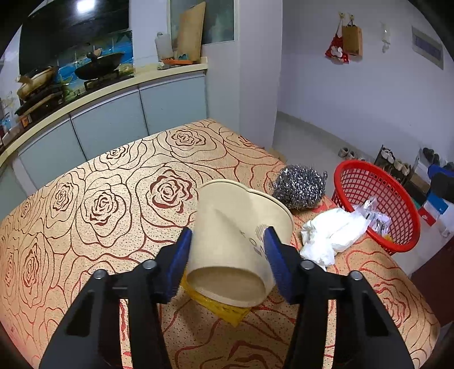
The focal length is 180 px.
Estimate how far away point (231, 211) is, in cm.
12.9
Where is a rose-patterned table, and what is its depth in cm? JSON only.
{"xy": [113, 199], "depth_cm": 19.9}
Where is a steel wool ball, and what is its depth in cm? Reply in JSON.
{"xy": [299, 187], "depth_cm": 16.4}
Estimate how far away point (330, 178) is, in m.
1.283
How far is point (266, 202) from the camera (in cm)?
14.2
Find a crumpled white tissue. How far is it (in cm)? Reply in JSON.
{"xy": [332, 233], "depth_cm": 13.4}
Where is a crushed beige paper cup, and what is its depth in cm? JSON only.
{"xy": [238, 230], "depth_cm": 11.5}
